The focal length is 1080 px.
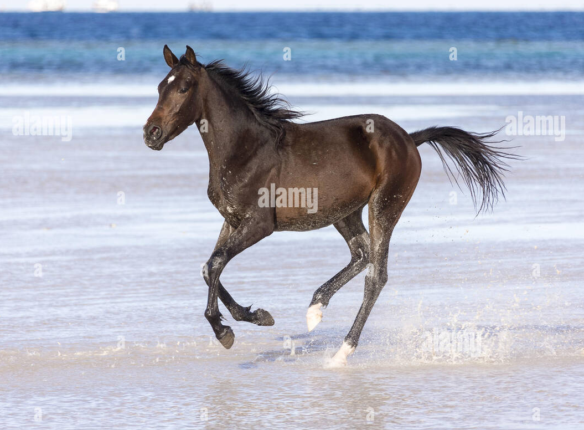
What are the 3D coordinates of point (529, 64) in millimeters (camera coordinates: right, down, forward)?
(8618, -5474, 39426)

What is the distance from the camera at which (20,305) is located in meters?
7.73

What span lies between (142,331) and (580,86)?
24.0 m

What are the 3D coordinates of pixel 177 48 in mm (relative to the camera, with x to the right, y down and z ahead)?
(-5384, -7815, 50987)

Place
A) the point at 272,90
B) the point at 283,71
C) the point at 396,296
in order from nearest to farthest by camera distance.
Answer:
the point at 396,296
the point at 272,90
the point at 283,71

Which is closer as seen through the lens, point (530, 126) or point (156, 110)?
point (156, 110)

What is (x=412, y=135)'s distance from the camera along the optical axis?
7.64 m

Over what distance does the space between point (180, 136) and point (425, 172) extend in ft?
18.3

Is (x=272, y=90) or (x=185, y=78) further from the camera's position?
(x=272, y=90)

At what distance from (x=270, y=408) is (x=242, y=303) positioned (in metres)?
2.29

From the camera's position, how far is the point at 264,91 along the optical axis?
6921 mm

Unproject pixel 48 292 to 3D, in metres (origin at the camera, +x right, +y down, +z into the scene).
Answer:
(-1.82, 0.58, 8.10)

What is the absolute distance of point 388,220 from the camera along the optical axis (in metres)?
7.08

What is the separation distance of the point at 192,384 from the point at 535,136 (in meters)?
12.9

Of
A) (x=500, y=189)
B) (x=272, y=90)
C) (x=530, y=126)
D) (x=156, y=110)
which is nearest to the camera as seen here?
(x=156, y=110)

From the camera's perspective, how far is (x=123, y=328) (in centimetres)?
714

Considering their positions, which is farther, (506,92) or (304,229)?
(506,92)

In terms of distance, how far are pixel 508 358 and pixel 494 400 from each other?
3.05 feet

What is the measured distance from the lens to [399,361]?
6.53m

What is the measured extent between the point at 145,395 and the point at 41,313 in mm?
2018

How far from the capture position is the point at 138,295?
26.3 feet

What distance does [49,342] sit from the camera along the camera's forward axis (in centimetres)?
680

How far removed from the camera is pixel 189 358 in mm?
6557
